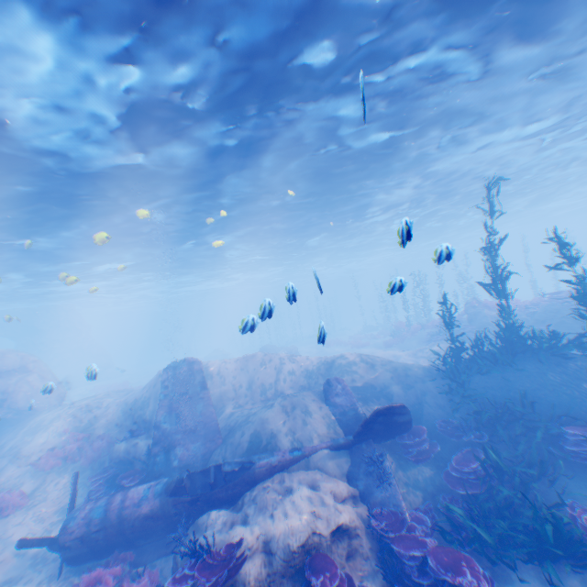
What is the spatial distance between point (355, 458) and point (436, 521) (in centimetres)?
240

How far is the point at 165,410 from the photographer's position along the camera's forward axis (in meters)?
12.2

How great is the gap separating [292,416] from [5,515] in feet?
38.0

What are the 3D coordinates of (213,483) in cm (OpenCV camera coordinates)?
(-231, 548, 845)

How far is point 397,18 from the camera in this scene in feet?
26.8

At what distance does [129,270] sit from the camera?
31.8 meters

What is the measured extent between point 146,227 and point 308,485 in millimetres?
18839

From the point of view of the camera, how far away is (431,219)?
34688 millimetres

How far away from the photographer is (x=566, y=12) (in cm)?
899

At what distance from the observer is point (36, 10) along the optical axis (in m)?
6.38

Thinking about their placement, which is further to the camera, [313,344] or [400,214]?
[313,344]

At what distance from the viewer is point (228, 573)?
18.8 ft

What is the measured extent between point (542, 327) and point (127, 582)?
22.8 m

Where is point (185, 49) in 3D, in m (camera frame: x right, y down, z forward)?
(-2.91, -6.57, 7.92)

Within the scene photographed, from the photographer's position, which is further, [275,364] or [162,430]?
[275,364]

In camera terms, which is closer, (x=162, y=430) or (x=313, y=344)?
(x=162, y=430)

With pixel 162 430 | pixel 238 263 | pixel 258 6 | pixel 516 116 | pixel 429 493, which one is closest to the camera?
pixel 258 6

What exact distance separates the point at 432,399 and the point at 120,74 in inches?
577

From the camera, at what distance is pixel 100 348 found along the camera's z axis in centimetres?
4675

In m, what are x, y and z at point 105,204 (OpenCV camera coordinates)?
(-10.12, -4.80, 15.77)

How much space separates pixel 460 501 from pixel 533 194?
3605 cm

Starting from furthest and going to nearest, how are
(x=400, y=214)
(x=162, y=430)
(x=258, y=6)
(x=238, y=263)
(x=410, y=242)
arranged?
(x=410, y=242) → (x=238, y=263) → (x=400, y=214) → (x=162, y=430) → (x=258, y=6)

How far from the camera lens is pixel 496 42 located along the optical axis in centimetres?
967
